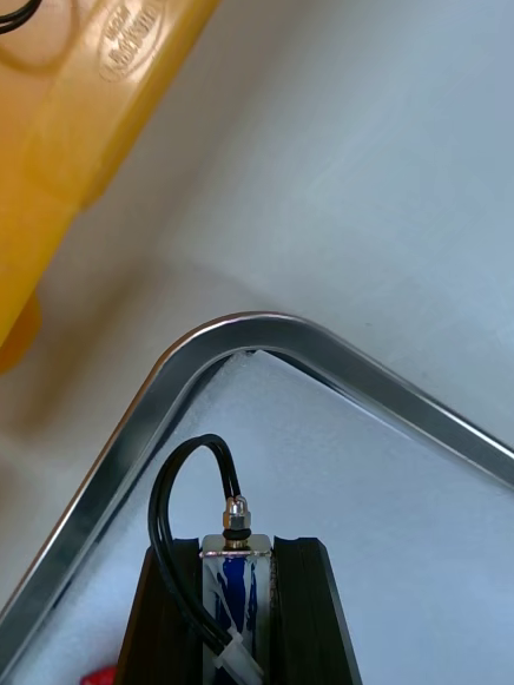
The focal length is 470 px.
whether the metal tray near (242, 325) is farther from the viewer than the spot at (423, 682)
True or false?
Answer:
False.
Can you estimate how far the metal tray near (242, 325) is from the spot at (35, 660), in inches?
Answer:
That's roughly 7 in.
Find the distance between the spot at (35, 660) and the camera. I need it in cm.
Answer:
About 20 cm.
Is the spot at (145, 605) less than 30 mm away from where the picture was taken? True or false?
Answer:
False.
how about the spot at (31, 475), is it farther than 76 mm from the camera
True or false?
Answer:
True.
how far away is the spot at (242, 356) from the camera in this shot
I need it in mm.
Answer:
171 mm.
